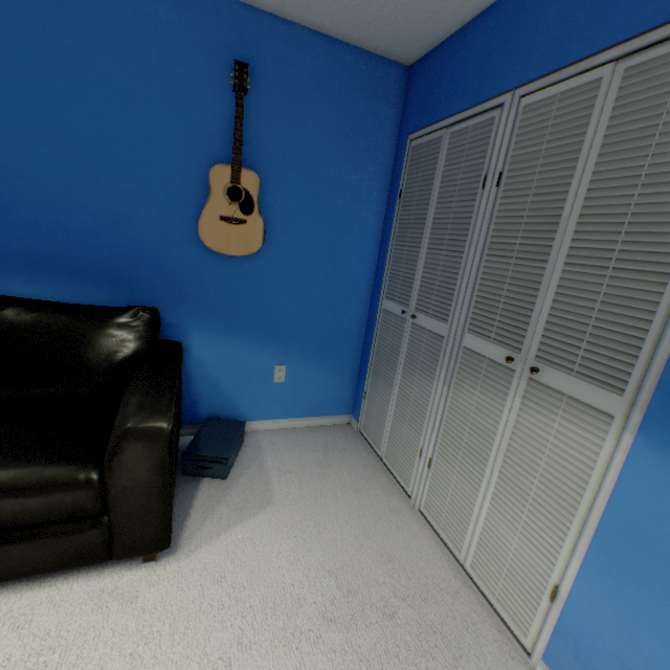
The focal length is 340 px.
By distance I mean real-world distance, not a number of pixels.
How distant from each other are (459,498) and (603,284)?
1120mm

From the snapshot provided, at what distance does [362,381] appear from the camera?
255 cm

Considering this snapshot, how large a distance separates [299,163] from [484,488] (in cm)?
200

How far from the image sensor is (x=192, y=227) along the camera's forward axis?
1.93 m

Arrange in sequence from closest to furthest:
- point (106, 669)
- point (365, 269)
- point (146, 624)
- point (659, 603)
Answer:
1. point (659, 603)
2. point (106, 669)
3. point (146, 624)
4. point (365, 269)

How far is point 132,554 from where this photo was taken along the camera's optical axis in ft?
4.32

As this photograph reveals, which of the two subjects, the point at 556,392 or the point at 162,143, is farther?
the point at 162,143

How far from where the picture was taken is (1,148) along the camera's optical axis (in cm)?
156

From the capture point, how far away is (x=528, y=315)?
1.29 m

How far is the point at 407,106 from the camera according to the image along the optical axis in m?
2.09

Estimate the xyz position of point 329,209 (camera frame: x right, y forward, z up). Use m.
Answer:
(-0.04, 2.17, 0.81)

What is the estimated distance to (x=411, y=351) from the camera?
199 cm

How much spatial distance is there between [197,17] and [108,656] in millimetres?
2697

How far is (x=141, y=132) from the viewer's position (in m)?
1.72

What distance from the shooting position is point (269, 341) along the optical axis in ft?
7.54

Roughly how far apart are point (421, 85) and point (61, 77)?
72.7 inches

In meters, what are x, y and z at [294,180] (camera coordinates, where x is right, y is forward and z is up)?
(-0.25, 2.05, 0.94)

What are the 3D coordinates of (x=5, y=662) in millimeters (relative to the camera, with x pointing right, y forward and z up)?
(-1034, 1052, -1027)

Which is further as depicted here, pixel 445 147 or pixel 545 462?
pixel 445 147

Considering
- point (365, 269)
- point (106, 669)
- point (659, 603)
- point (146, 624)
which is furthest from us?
point (365, 269)

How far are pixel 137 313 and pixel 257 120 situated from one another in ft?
4.09

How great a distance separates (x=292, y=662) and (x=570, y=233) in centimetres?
176

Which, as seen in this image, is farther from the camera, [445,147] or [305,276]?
[305,276]
